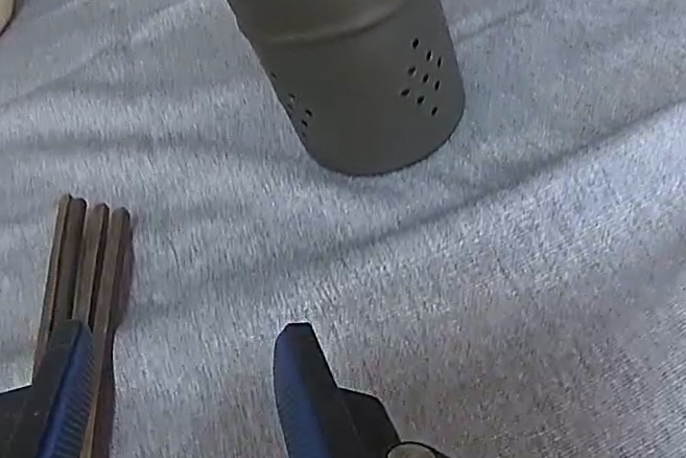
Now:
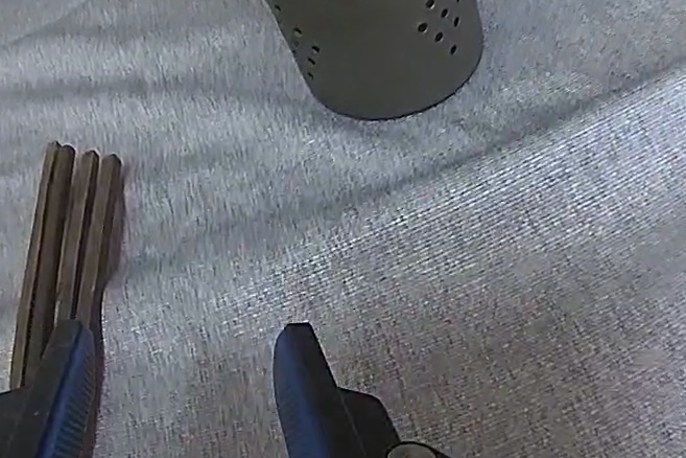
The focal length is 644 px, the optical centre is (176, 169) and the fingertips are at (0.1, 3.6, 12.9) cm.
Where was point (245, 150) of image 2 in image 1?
[244, 204]
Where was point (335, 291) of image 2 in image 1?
[325, 333]
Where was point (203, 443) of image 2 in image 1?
out of view
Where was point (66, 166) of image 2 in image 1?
[78, 217]
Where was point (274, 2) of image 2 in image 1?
[269, 70]
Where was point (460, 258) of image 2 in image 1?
[438, 303]
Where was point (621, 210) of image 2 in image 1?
[586, 256]
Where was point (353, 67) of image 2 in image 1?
[342, 129]
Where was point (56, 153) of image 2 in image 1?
[69, 204]
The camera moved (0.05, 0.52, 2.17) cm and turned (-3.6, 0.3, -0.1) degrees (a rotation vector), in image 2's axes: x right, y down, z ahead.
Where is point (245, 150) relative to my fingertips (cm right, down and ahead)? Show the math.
Same point in image 1: (244, 204)
Lens distortion: small
Without the rotation = (244, 204) rotated by (3.6, -0.3, 0.1) degrees = (240, 164)
Shift in y = 164 - 150 = 14 px
Pixels from centre = 164 - 169 = -5 px
Depth = (focal length * move down - pixels from centre * move ahead) / shift = (644 * 0.52 - (-5) * 2.17) / 14 = (334.88 - (-10.85)) / 14 = 345.73 / 14 = 24.7 cm
Right of the camera = (x - centre x) * depth / focal length = (245 - 176) * 24.7 / 644 = 2.6 cm
Down from the camera = (y - centre y) * depth / focal length = (150 - 169) * 24.7 / 644 = -0.7 cm
Offset = (right, down, depth) - fingertips = (2.6, -0.7, 24.7) - (0.1, 3.6, 12.9) = (2.5, -4.3, 11.8) cm
Between the fingers? no
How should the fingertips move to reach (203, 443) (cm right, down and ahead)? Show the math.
Same point in image 1: out of view, so can't triangulate
Depth ~ 17.4 cm
Right of the camera ~ 0.8 cm
Down from the camera ~ 7.9 cm
Offset = (right, down, depth) - fingertips = (0.8, 7.9, 17.4) - (0.1, 3.6, 12.9) = (0.7, 4.3, 4.5) cm
Between the fingers? no
